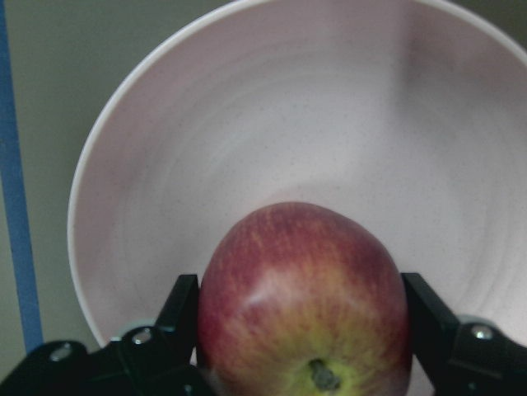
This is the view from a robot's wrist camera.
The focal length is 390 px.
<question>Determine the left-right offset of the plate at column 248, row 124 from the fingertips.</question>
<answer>My estimate is 2.0 centimeters left.</answer>
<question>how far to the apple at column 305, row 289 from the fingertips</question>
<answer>Distance is 5.6 centimeters.</answer>
